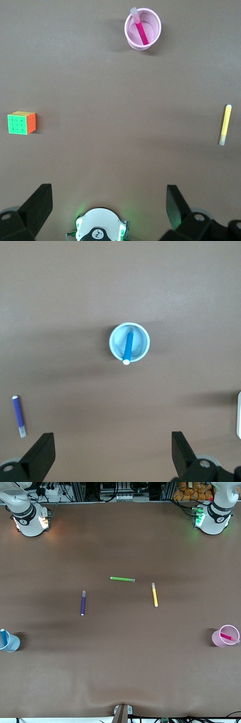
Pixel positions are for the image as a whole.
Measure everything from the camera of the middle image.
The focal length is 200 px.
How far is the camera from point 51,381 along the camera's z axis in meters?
0.58

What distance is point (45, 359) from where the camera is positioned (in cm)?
56.3

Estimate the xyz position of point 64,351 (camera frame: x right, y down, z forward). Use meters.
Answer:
(-0.154, -0.028, 0.557)

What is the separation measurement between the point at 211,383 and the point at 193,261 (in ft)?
1.09

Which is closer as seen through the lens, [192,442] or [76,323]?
[76,323]

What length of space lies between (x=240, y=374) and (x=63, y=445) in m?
0.57

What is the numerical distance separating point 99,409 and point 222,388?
36.6 centimetres

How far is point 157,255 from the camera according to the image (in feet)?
1.62

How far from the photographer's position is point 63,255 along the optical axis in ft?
1.65

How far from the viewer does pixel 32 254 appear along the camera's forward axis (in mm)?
504

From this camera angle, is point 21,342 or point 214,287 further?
point 21,342

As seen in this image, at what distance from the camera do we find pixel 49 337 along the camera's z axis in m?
0.55

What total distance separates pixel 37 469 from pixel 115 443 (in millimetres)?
530

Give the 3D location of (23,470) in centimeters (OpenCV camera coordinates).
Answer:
(-5.1, 5.8, 10.5)

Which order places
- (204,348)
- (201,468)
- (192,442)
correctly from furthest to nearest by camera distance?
(192,442), (204,348), (201,468)

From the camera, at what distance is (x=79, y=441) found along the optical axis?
2.031 ft

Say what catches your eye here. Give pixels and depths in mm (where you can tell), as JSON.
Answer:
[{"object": "blue cup", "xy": [115, 345]}, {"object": "blue marker", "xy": [127, 348], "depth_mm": 465}]

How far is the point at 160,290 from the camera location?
0.51 metres
